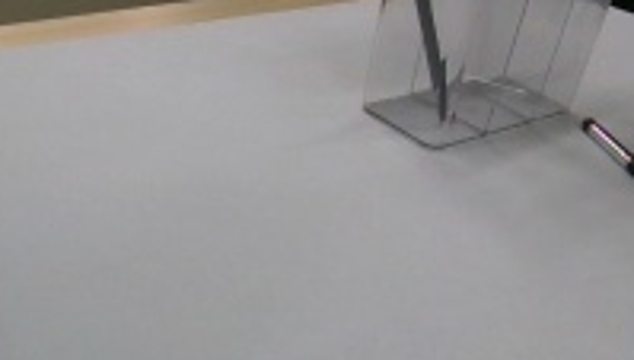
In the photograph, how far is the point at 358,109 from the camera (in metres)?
0.402

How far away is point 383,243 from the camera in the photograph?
11.46 inches

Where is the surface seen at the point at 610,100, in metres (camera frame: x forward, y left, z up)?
(0.468, -0.187, 0.051)

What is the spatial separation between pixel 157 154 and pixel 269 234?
7.8 cm

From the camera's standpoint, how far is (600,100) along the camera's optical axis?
46.6 cm

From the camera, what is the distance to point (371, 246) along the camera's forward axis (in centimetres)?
28.8

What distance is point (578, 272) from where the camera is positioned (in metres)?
0.295

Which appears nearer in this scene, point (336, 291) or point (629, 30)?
point (336, 291)

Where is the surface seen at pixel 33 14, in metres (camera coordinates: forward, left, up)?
(1.503, 0.638, 0.373)

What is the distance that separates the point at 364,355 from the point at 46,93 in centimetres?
23.3

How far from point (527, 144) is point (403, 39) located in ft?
0.306

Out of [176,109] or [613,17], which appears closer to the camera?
[176,109]

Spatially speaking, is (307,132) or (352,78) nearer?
(307,132)

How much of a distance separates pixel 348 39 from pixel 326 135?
156mm

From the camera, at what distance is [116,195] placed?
29.1 centimetres

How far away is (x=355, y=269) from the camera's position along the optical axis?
27.2 centimetres

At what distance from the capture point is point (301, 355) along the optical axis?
22.8 centimetres

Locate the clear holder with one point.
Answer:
[492,39]
